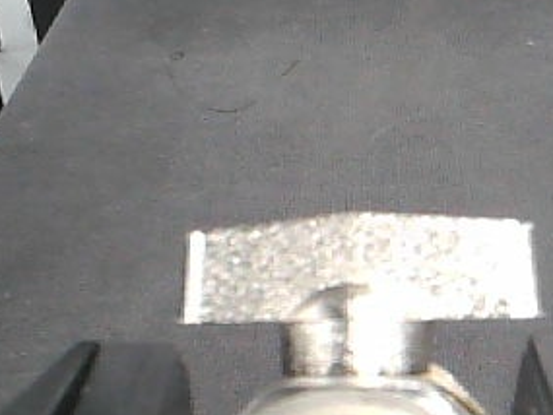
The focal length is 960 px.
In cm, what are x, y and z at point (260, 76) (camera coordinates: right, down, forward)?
(-1.2, -10.2, 74.2)

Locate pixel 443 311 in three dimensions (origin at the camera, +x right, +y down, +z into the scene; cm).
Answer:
(2.3, 1.5, 13.4)

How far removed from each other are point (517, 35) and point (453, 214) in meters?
0.243

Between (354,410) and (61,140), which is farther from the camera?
(61,140)

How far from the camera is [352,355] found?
0.108m

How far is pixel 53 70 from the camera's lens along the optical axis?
77.3cm

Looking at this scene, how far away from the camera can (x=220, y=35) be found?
797mm

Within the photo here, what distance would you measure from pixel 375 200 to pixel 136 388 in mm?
514

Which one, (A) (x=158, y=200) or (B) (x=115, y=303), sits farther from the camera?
(A) (x=158, y=200)

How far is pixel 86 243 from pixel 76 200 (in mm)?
45

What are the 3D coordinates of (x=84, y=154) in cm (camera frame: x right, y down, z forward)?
(-13.3, -3.7, 67.4)

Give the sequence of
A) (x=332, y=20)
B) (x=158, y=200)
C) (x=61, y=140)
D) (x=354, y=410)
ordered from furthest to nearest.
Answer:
(x=332, y=20)
(x=61, y=140)
(x=158, y=200)
(x=354, y=410)

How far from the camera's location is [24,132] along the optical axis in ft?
2.299

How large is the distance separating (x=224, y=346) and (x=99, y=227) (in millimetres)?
154

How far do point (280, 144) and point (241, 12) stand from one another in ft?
0.684

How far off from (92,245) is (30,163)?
10.9cm

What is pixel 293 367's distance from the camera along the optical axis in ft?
0.358

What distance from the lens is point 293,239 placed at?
138 millimetres

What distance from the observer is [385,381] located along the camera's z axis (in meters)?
0.104

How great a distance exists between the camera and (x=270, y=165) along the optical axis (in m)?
0.650

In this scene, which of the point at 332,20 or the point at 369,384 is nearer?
the point at 369,384

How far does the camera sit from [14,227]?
613mm

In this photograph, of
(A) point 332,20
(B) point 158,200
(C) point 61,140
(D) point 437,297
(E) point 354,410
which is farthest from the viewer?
(A) point 332,20
